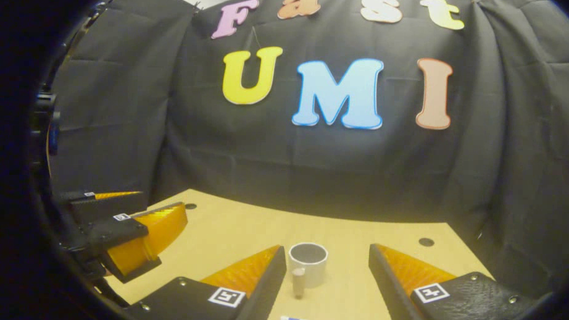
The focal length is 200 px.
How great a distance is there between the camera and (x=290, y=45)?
30.39 inches

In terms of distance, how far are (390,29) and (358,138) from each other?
582 mm

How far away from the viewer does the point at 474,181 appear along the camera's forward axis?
511 mm

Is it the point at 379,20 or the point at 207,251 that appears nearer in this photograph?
the point at 207,251

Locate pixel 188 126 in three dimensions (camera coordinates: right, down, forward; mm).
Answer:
(-525, -191, 965)

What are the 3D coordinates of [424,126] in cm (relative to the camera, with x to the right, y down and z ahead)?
(50.3, -14.1, 57.8)

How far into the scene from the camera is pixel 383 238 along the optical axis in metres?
0.51

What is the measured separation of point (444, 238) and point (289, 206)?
0.63 metres

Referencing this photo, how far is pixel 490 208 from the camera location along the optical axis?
1.548ft

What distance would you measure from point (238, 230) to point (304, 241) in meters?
0.21

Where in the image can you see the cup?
(308, 261)

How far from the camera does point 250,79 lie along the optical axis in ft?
2.81

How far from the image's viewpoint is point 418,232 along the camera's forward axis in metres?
0.51

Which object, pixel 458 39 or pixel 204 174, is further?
pixel 204 174

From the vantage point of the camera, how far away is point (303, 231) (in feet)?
1.94

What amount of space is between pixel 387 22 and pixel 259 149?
880 millimetres

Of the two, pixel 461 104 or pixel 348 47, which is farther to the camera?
pixel 348 47

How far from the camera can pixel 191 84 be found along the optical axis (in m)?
0.91
